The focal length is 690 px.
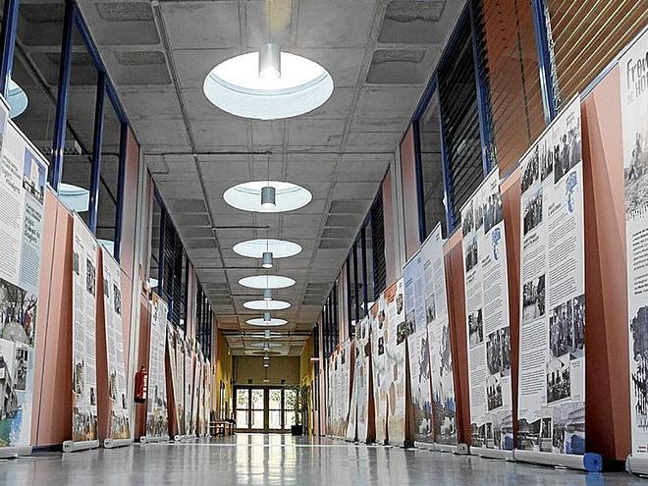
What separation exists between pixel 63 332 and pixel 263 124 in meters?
3.91

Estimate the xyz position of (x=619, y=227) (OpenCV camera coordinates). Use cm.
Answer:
(153, -8, 365)

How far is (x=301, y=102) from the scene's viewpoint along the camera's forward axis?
8519 mm

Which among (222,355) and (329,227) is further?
(222,355)

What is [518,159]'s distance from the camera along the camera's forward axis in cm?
528

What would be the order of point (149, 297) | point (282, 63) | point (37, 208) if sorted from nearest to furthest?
point (37, 208) < point (282, 63) < point (149, 297)

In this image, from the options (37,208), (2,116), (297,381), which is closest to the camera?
(2,116)

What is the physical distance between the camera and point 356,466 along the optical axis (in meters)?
3.76

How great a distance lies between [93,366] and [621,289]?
5033mm

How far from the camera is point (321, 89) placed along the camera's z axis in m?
8.26

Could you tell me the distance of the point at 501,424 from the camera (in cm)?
490

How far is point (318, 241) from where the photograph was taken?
1434 cm

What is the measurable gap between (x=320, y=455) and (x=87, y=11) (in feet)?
15.4

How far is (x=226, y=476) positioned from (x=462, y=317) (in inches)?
168

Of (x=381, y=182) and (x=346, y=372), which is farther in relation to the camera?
(x=346, y=372)

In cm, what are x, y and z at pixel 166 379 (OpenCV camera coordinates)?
(-285, 247, 1243)

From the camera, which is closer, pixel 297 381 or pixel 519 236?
pixel 519 236

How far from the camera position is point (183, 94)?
8.19 m

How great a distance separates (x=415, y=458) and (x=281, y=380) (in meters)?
32.6

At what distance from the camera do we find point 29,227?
16.7 ft

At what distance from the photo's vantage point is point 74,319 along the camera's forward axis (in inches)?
242

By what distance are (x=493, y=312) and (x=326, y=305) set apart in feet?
50.7

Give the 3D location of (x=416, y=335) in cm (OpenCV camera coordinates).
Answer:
(102, 102, 769)
